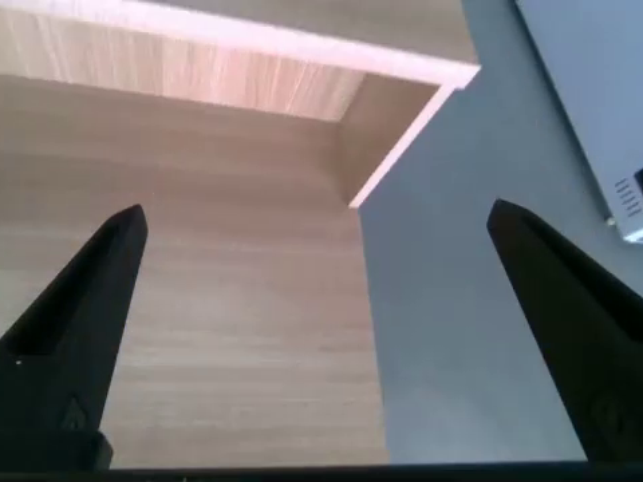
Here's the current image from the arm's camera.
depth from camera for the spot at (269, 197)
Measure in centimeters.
56.6

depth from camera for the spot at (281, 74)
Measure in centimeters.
54.9

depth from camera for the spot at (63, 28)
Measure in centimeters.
45.2

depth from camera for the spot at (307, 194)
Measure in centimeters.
58.8

